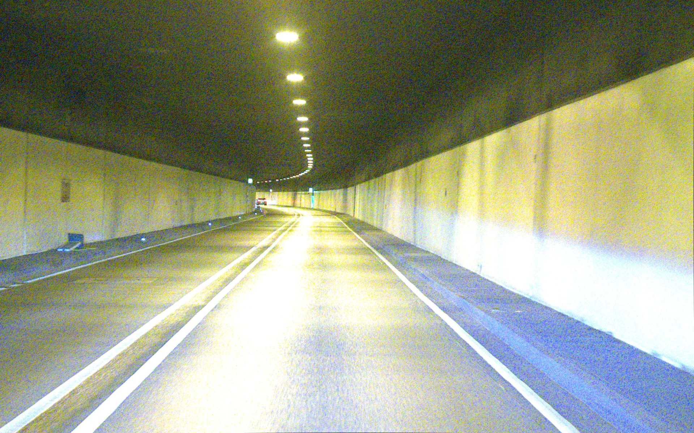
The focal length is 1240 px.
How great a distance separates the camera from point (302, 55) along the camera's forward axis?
28042mm

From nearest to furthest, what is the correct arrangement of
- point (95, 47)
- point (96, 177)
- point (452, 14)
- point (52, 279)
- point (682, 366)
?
point (682, 366)
point (452, 14)
point (52, 279)
point (95, 47)
point (96, 177)

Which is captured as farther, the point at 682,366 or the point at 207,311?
the point at 207,311

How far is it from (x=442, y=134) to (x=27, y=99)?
41.8ft

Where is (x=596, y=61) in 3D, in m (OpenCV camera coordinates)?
(2.97, -1.76, 14.58)

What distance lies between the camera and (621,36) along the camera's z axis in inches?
525

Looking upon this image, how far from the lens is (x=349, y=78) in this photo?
109 ft

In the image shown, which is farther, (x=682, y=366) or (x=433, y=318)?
(x=433, y=318)

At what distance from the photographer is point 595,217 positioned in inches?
561

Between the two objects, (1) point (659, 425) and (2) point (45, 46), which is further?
(2) point (45, 46)

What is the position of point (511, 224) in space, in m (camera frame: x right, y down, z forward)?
(2.81, 0.21, 20.88)

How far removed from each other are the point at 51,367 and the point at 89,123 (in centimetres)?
2211

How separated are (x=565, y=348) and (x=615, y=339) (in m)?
0.86

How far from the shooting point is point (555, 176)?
1686 centimetres

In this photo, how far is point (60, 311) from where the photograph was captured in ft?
56.1

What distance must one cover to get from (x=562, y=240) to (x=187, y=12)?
8.96 m

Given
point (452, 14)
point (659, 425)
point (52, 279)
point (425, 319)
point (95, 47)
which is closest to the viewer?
point (659, 425)

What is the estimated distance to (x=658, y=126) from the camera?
11.7 metres

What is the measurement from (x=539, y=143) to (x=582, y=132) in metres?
2.96

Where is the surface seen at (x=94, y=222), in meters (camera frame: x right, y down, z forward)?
(-6.91, 0.27, 34.20)

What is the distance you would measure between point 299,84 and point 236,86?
83.2 inches

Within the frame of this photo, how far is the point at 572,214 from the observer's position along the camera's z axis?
1571cm

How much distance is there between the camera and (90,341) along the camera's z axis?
1362cm
